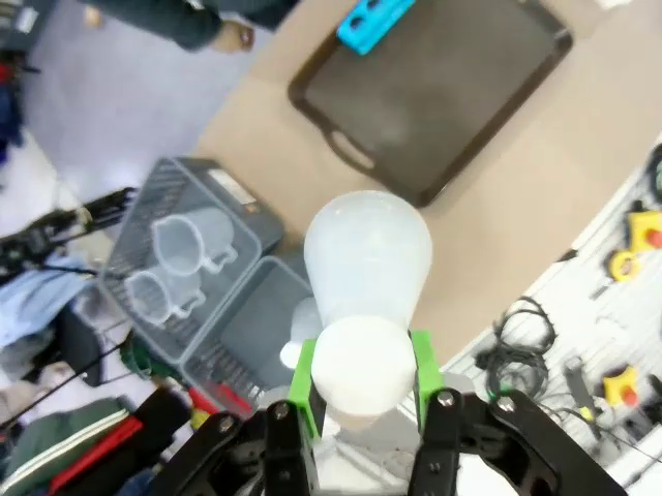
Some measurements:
[request] From where this photo was taken, how far away is the spot at column 449, row 41 (m)? Number only.
[reply] 0.489
[request] Distance between the spot at column 345, row 287 and the spot at column 449, row 41 please
Answer in m. Number only.
[reply] 0.501
[request] the spot at column 629, row 272 vs the spot at column 512, row 119, which is further away
[reply] spot at column 629, row 272
[request] From where this photo was taken, how far away is the spot at column 366, row 33 (m)? Number only.
[reply] 0.467
